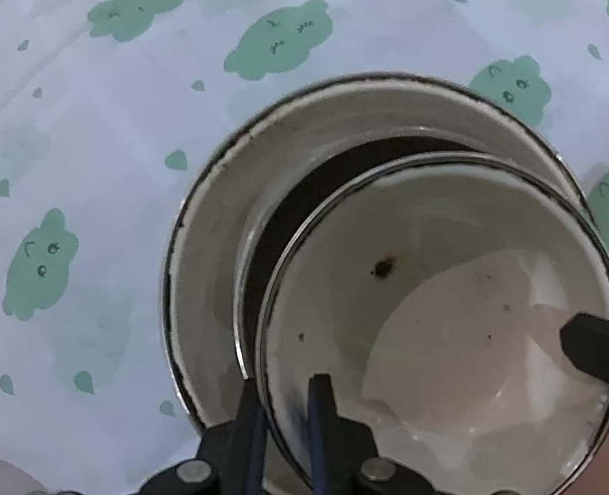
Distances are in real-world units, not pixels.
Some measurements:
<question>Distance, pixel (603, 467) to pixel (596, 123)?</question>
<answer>20.2 centimetres</answer>
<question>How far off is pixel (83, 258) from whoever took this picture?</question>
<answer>20.2 centimetres</answer>
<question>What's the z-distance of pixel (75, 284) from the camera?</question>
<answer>20.0 centimetres</answer>
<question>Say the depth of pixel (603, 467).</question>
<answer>16.5 centimetres</answer>
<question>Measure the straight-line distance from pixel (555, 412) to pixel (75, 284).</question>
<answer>22.8 centimetres</answer>
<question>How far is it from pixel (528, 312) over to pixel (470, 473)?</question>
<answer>6.1 centimetres</answer>
